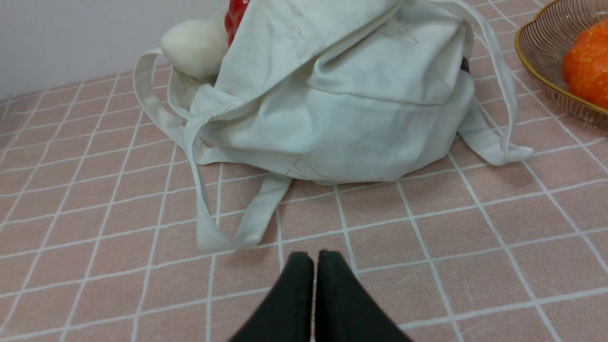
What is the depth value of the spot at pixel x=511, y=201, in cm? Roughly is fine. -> Approximately 30cm.
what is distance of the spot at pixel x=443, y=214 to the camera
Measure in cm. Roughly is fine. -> Approximately 30cm.
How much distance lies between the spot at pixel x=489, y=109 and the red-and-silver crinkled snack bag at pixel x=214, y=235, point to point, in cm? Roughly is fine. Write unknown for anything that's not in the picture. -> unknown
